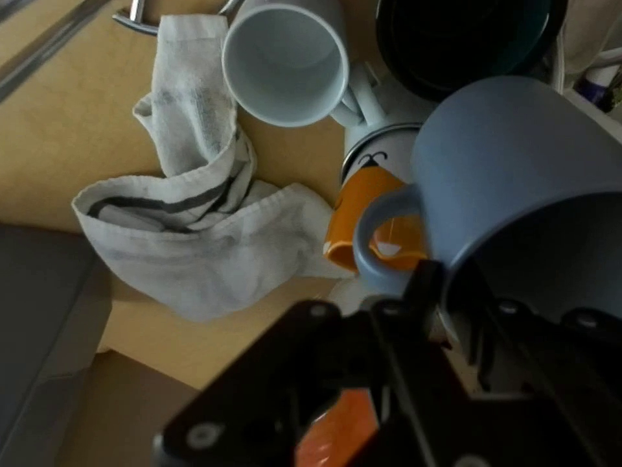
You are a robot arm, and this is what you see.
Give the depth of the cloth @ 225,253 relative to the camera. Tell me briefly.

The cloth @ 225,253 appears at a camera distance of 45.7 cm.

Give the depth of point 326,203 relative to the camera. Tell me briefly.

Point 326,203 appears at a camera distance of 45.3 cm.

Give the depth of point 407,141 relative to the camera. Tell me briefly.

Point 407,141 appears at a camera distance of 30.3 cm.

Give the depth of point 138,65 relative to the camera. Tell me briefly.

Point 138,65 appears at a camera distance of 38.1 cm.

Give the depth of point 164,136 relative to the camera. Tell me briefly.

Point 164,136 appears at a camera distance of 39.2 cm.

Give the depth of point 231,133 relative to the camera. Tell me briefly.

Point 231,133 appears at a camera distance of 37.5 cm.

